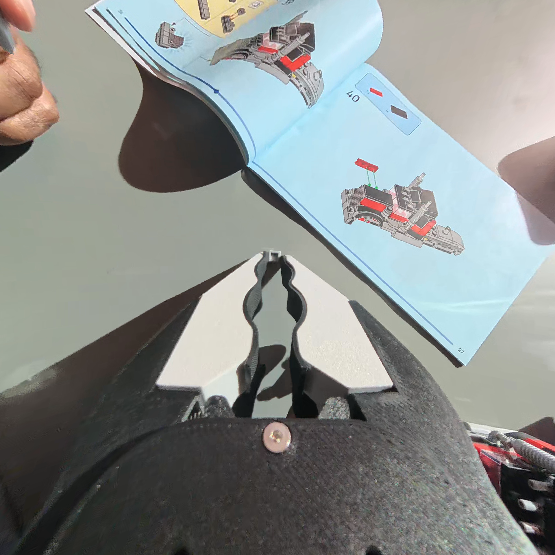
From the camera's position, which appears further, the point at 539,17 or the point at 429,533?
the point at 539,17

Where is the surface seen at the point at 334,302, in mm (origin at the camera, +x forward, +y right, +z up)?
(95, 23, -10)

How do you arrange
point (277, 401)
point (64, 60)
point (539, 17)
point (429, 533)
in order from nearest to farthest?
point (429, 533)
point (277, 401)
point (64, 60)
point (539, 17)

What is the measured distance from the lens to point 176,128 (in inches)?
6.59

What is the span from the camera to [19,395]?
0.14 metres

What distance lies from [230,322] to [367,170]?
5.90 inches

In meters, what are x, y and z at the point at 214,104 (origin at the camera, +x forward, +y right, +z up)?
(0.138, -0.037, 0.102)

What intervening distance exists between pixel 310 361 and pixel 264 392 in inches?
3.40

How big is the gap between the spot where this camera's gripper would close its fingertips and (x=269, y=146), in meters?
0.08

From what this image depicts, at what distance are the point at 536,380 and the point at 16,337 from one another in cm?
32.8

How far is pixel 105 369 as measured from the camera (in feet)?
0.46

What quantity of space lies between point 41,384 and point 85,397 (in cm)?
2.7

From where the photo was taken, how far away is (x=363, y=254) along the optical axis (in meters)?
0.16

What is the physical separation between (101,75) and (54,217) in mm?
112

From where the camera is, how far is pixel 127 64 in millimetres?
173

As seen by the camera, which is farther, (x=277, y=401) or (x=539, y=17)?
(x=539, y=17)

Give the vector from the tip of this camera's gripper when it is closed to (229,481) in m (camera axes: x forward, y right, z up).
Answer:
(-0.109, -0.008, -0.053)

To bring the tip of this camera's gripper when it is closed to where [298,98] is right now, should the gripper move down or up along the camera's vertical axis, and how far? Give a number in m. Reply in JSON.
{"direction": "up", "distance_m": 0.099}

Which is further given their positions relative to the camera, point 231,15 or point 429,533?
point 231,15

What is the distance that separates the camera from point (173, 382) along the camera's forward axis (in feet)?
0.21

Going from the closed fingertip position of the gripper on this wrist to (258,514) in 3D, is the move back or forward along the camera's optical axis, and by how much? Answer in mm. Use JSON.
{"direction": "back", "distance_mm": 112}

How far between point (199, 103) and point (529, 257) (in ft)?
0.86

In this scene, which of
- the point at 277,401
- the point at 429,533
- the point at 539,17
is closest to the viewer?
the point at 429,533

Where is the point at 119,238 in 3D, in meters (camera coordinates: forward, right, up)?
(0.153, -0.104, 0.026)

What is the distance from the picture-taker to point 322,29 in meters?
0.14

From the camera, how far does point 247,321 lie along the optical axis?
8.5 centimetres

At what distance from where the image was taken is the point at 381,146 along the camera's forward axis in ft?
0.56
